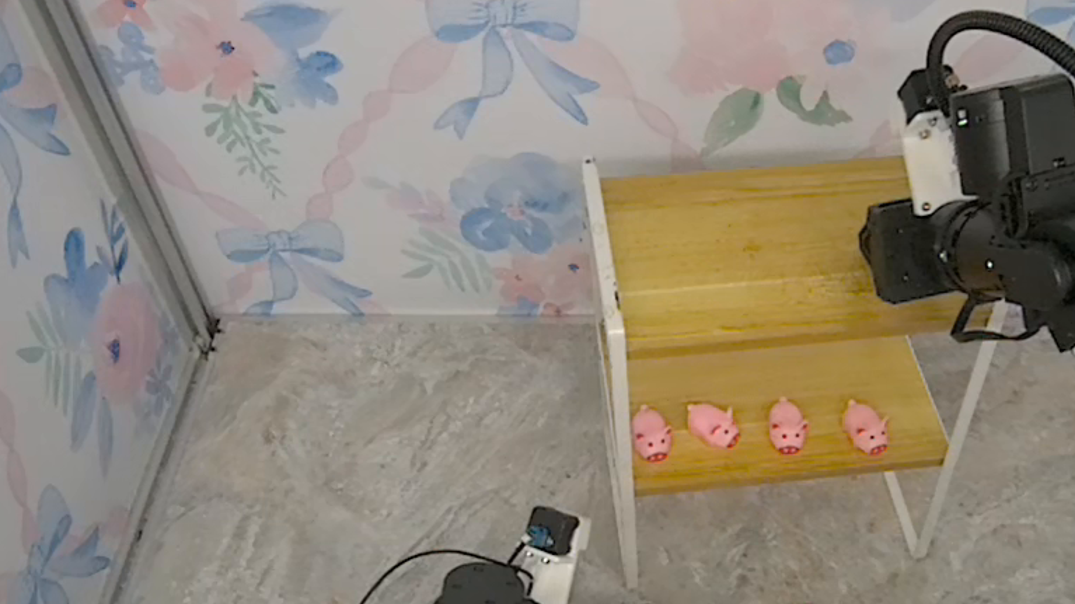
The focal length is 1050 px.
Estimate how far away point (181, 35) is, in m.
0.981
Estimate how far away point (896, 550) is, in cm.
103.6
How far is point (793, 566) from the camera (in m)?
1.020
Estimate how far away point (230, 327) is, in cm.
123.1
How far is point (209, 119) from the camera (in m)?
1.052
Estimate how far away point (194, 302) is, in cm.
121.2
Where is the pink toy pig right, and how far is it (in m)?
(865, 428), 0.897 m
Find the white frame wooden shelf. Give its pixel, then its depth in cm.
(751, 345), 76.8 cm
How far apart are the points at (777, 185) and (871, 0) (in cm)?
23.7
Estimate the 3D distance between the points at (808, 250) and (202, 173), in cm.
66.8
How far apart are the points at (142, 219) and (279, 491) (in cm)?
32.5
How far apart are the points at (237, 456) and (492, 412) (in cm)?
27.2
